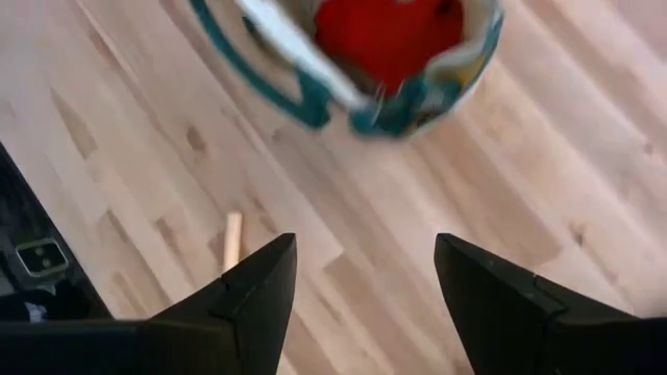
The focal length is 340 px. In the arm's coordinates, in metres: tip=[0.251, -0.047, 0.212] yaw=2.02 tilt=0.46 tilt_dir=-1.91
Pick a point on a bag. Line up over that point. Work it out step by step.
Bag: at (278, 21)
Where the gripper would land: (428, 199)
Error right in the picture ~ -0.076 m
Error up in the picture ~ 0.113 m
Picture right, in the arm's axes = (cos(yaw), sin(yaw)) = (cos(2.02), sin(2.02)) = (-0.434, 0.901)
Picture up, in the arm's axes = (-sin(yaw), cos(yaw)) = (-0.901, -0.434)
Move = error right * picture right + error up * picture up = -0.076 * (-0.434, 0.901) + 0.113 * (-0.901, -0.434) = (-0.069, -0.118) m
Target = tip + move = (0.251, -0.047) + (-0.069, -0.118) = (0.182, -0.165) m
Distance to move = sqrt((-0.069)**2 + (-0.118)**2) = 0.137 m
Lined up already (within 0.02 m)? 0.137 >= 0.02, so no
